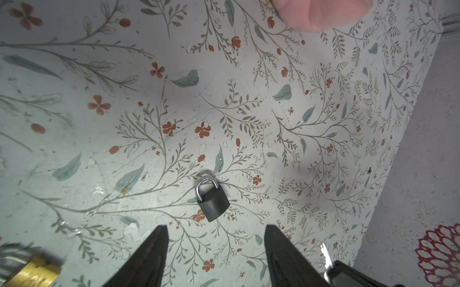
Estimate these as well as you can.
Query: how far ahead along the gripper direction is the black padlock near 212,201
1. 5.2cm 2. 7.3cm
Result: 2. 7.3cm
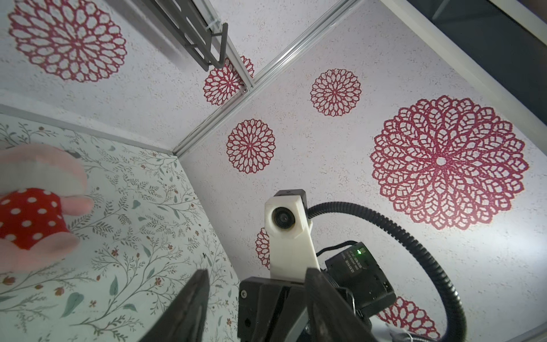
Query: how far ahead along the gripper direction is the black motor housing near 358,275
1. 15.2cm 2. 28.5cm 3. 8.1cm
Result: 3. 8.1cm
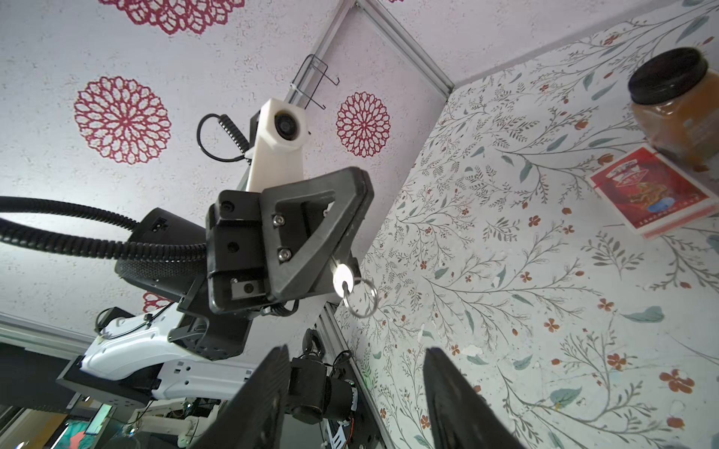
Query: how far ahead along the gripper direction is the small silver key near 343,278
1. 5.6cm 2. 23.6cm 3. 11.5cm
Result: 1. 5.6cm
